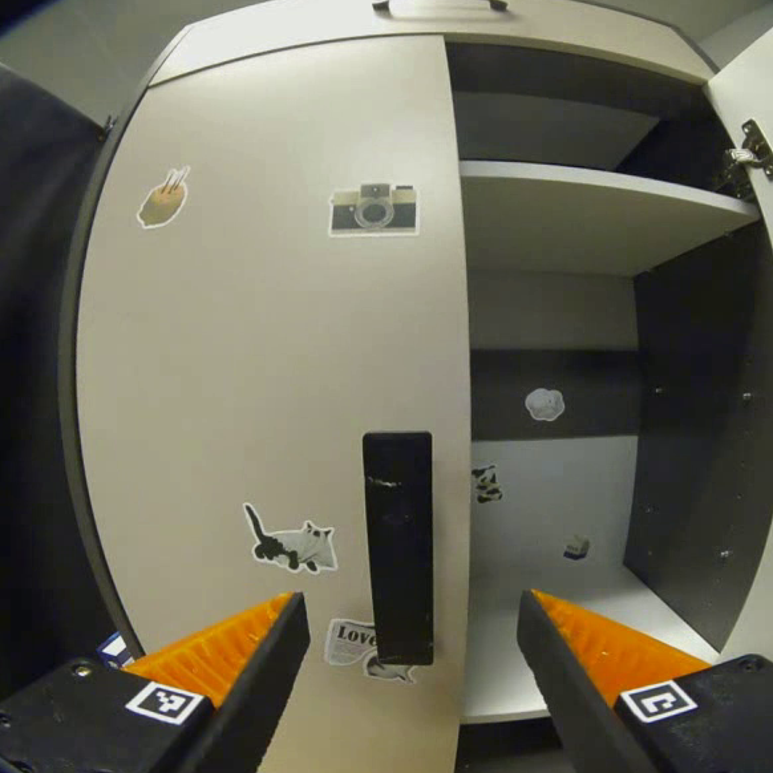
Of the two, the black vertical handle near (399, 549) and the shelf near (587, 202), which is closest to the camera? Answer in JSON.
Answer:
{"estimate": "black vertical handle"}
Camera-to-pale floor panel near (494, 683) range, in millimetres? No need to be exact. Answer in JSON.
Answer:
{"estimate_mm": 315}
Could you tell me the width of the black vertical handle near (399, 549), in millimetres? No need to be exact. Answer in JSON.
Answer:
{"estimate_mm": 29}
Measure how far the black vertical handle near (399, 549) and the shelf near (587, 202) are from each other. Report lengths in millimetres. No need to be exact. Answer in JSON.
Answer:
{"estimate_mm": 301}
